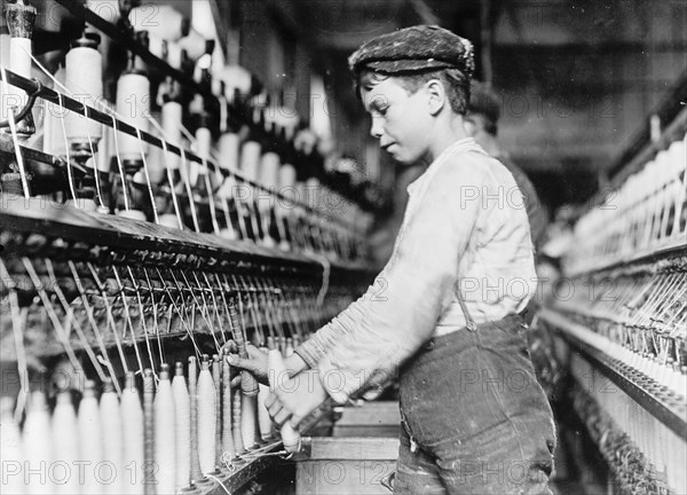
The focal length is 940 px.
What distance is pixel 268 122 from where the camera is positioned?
5113 mm

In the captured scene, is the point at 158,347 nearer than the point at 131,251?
No

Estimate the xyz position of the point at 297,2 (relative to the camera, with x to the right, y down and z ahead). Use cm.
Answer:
(-28, -147, 562)

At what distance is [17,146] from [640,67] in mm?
6270

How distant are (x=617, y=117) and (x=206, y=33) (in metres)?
5.77

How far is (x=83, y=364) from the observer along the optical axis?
2.19m

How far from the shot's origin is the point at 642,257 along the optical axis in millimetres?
3959

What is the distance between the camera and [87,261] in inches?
76.7

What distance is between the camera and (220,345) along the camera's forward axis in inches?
102

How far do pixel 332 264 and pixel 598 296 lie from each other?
179 centimetres

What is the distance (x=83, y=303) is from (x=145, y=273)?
1.12ft

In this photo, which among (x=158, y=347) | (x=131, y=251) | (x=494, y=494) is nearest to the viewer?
(x=494, y=494)

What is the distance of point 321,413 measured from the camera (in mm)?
1892

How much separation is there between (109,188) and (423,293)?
4.74ft

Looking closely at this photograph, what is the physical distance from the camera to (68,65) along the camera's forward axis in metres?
2.69

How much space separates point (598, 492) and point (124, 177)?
120 inches

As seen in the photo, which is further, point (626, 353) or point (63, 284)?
point (626, 353)

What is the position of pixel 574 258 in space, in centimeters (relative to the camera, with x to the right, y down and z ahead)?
(277, 13, 1124)

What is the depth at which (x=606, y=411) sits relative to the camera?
15.1 ft

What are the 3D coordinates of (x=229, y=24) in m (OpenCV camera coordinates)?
(-0.61, -1.19, 4.99)

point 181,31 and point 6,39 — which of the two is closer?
point 6,39

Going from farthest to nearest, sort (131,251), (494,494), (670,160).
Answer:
(670,160) → (131,251) → (494,494)

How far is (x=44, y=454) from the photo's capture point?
5.44 feet
